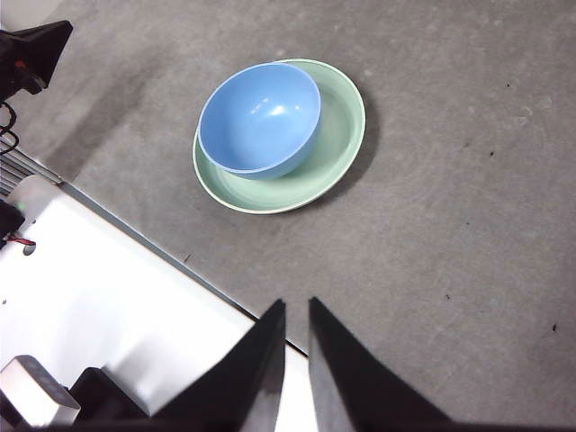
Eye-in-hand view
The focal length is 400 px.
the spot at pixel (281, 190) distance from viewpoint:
0.436 m.
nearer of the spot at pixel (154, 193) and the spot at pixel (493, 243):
The spot at pixel (493, 243).
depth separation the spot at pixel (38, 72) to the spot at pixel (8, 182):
0.121 m.
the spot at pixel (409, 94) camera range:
0.444 m.
